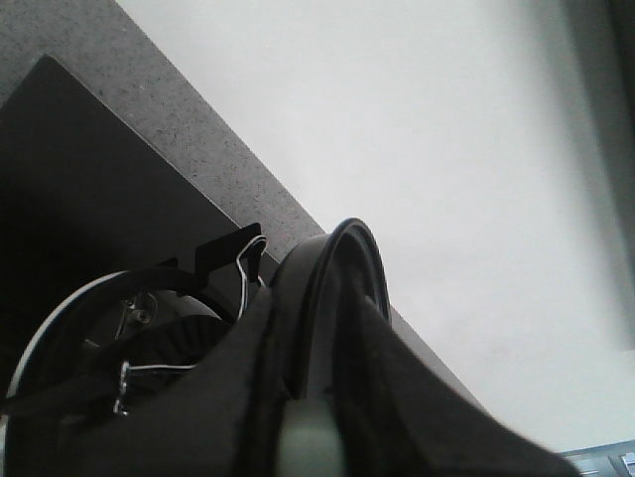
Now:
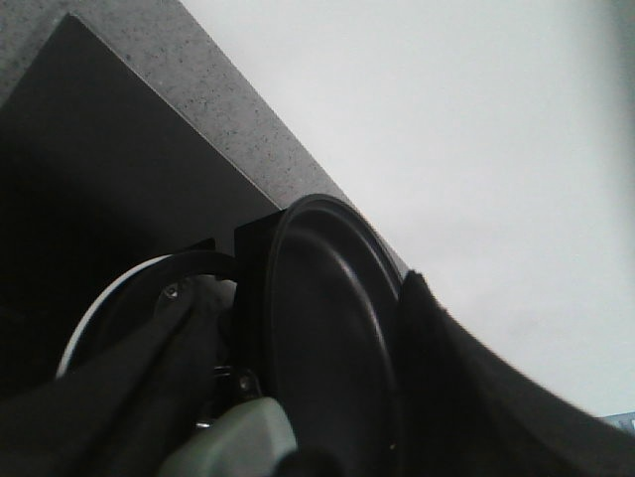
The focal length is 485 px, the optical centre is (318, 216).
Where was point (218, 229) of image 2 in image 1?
[183, 249]
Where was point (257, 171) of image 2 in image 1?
[224, 197]
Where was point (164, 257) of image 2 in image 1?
[121, 273]
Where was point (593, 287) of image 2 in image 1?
[556, 310]
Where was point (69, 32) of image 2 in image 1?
[46, 71]
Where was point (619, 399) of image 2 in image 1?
[595, 425]
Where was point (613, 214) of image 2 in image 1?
[566, 238]
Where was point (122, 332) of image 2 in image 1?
[81, 337]
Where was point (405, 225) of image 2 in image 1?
hidden
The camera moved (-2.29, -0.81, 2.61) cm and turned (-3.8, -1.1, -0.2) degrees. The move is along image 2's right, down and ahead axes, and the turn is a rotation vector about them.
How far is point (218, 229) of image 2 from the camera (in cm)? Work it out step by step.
Same point in image 1: (183, 249)
Lens distortion: small
With the camera's turn undone = (183, 249) rotated by (3.8, 1.1, 0.2) degrees = (193, 216)
Disparity in x = 193 - 218 = -25 px
Pixels from centre = 193 - 318 = -125 px
Depth = (focal length * move right - pixels from centre * move ahead) / disparity = (485 * (-2.29) - (-125) * 2.61) / (-25) = (-1110.65 - (-326.25)) / (-25) = -784.4 / (-25) = 31.4 cm
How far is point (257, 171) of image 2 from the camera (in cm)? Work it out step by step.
Same point in image 1: (224, 197)
Lens distortion: small
With the camera's turn undone = (224, 197) rotated by (3.8, 1.1, 0.2) degrees = (233, 164)
Disparity in x = 233 - 257 = -24 px
Pixels from centre = 233 - 318 = -85 px
Depth = (focal length * move right - pixels from centre * move ahead) / disparity = (485 * (-2.29) - (-85) * 2.61) / (-24) = (-1110.65 - (-221.85)) / (-24) = -888.8 / (-24) = 37.0 cm
